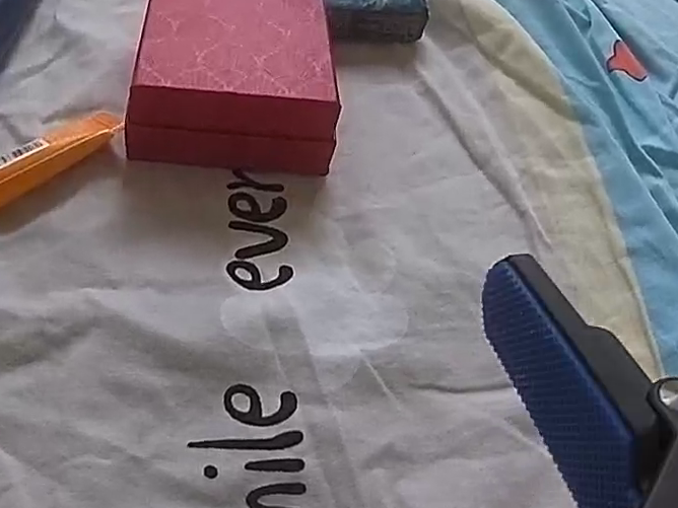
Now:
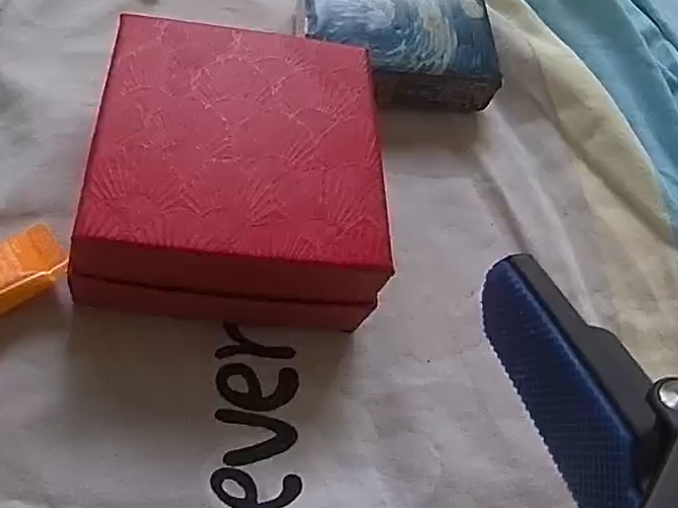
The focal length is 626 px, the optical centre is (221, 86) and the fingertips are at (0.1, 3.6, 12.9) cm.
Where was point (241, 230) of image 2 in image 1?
[241, 84]
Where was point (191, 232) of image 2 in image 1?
[207, 84]
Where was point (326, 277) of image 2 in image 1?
[299, 112]
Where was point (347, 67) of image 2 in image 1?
out of view
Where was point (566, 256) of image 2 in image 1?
[487, 128]
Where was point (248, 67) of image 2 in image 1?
out of view
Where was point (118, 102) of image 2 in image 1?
[155, 18]
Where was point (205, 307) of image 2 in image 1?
[218, 146]
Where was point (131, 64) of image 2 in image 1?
out of view
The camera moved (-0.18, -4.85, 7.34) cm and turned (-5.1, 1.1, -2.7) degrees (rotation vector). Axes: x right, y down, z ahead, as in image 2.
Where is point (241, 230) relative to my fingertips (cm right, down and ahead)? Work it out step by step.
Same point in image 1: (241, 84)
Lens distortion: small
Without the rotation = (241, 84) rotated by (5.1, -1.1, 2.7) degrees = (230, 29)
Parallax in y = 29 − 230 = -201 px
Pixels from centre = 29 − 86 = -57 px
Depth = (focal length × move down − pixels from centre × move ahead) / parallax = (626 × (-4.85) − (-57) × 7.34) / (-201) = (-3036.1 − (-418.38)) / (-201) = -2617.72 / (-201) = 13.0 cm
Right of the camera = (x − centre x) × depth / focal length = (241 − 221) × 13.0 / 626 = 0.4 cm
Down from the camera = (y − centre y) × depth / focal length = (230 − 86) × 13.0 / 626 = 3.0 cm
From the fingertips = (right, down, depth) − fingertips = (0.4, 3.0, 13.0) − (0.1, 3.6, 12.9) = (0.3, -0.6, 0.1) cm
Between the fingers? yes
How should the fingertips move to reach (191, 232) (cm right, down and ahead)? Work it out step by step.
Same point in image 1: (207, 84)
Lens distortion: small
Without the rotation = (207, 84) rotated by (5.1, -1.1, 2.7) degrees = (196, 27)
Parallax in y = 27 − 232 = -205 px
Pixels from centre = 27 − 86 = -59 px
Depth = (focal length × move down − pixels from centre × move ahead) / parallax = (626 × (-4.85) − (-59) × 7.34) / (-205) = (-3036.1 − (-433.06)) / (-205) = -2603.04 / (-205) = 12.7 cm
Right of the camera = (x − centre x) × depth / focal length = (191 − 221) × 12.7 / 626 = -0.6 cm
Down from the camera = (y − centre y) × depth / focal length = (232 − 86) × 12.7 / 626 = 3.0 cm
From the fingertips = (right, down, depth) − fingertips = (-0.6, 3.0, 12.7) − (0.1, 3.6, 12.9) = (-0.7, -0.6, -0.2) cm
Between the fingers? yes
